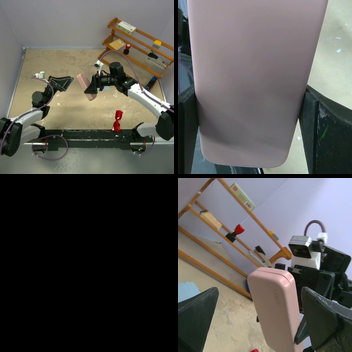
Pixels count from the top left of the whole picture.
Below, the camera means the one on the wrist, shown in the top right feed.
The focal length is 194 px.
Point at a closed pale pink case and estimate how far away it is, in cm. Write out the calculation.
Location: (258, 42)
Opposite edges: (192, 55), (314, 55)
Size in pixels = 314 − 192 = 122 px
Real size ≈ 6.4 cm
Depth = focal length × real size / size in pixels = 194 × 6.4 / 122 = 10.2 cm
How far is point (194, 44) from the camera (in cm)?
9.8
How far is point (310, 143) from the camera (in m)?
0.11
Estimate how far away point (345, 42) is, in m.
0.32
